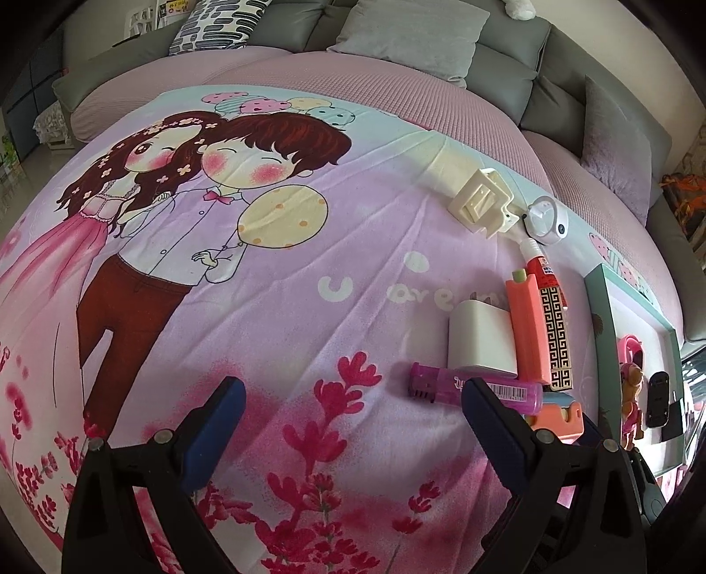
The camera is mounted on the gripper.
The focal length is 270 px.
Question: Tell me whether the spot at pixel (433, 190) is closer to the camera than the spot at pixel (320, 457). Reply YES or NO.
Answer: NO.

Question: Range to the spot at pixel (313, 419)?
Answer: About 12.3 centimeters.

Question: What is the depth value of the spot at pixel (361, 82)?
Answer: About 37.6 centimeters.

Question: Camera distance of the spot at pixel (487, 300)?
Answer: About 17.9 centimeters.

Question: Given 20 centimeters, is the spot at pixel (490, 447) nearer the camera than that? Reply YES or NO.
Answer: YES.

Question: What depth would a depth sensor at the camera report for the spot at pixel (542, 442)?
Answer: About 6.2 centimeters.

Question: How far is the spot at pixel (361, 82) from the spot at pixel (542, 442)?
Answer: About 55.2 centimeters.

Question: Now find how far the spot at pixel (487, 300) is from the spot at pixel (313, 419).
Answer: About 14.2 centimeters.

